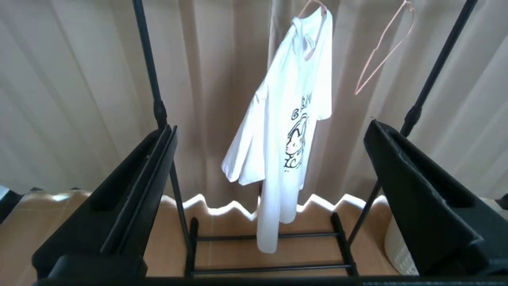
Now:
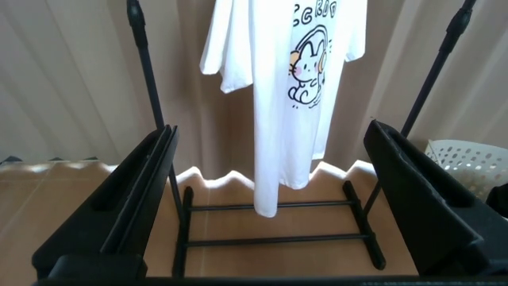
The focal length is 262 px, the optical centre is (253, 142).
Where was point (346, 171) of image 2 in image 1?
[334, 205]
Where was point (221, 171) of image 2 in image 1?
[224, 200]
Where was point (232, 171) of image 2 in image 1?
[233, 201]
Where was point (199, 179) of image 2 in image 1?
[204, 206]
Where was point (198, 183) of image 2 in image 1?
[203, 211]
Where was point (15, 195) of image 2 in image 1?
[41, 224]
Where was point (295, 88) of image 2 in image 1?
[287, 159]
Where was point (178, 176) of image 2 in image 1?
[184, 203]
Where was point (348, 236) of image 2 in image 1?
[334, 265]
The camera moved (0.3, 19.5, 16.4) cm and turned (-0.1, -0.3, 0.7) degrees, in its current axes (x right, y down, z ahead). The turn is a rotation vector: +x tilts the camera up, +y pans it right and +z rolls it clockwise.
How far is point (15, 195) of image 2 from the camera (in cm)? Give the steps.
Match in image 1: (41, 224)
Lens distortion: small
Corrected for the turn = (41, 224) rotated by (0.1, 0.3, -0.7) degrees = (44, 226)
Disparity in y = 226 - 195 = 31 px
Pixels from centre = 226 - 142 = 84 px
Depth = (focal length * move down - pixels from centre * move ahead) / disparity = (262 * 19.5 - 84 * 16.4) / 31 = (5109 - 1377.6) / 31 = 3731.4 / 31 = 120.4 cm
